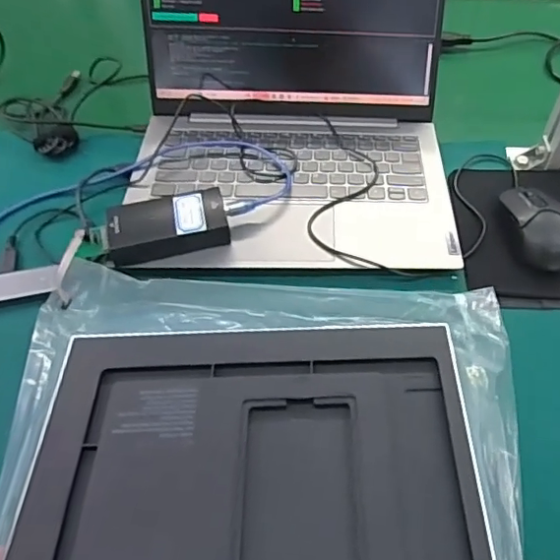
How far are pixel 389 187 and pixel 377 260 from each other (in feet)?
0.310

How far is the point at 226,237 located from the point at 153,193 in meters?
0.101

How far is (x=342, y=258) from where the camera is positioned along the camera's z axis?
0.509 metres

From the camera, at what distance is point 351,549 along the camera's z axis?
1.214 ft

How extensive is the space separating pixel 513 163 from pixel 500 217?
0.321ft

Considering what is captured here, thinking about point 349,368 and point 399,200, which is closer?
point 349,368

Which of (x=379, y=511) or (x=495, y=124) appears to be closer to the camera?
(x=379, y=511)

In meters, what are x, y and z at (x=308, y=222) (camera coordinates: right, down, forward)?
(0.029, -0.056, 0.528)

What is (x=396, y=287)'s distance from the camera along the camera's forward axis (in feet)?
1.625

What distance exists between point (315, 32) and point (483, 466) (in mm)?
453

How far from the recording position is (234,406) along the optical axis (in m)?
0.424

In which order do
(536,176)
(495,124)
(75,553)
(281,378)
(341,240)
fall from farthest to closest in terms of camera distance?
(495,124) > (536,176) > (341,240) > (281,378) > (75,553)

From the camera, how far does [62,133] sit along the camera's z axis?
0.606 metres

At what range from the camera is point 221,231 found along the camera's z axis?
1.677 ft

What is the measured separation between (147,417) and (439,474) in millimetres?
211

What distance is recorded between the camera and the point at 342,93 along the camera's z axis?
61.5 centimetres

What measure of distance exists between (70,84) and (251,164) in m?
0.279

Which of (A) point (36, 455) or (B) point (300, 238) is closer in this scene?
(A) point (36, 455)

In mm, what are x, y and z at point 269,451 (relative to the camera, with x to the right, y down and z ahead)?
(-5, 117, 407)

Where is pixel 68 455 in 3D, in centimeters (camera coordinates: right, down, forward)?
(-14.0, 11.6, 41.5)

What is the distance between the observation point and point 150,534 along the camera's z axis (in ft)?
1.252

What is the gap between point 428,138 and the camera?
595 millimetres

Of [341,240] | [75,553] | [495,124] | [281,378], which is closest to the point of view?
[75,553]
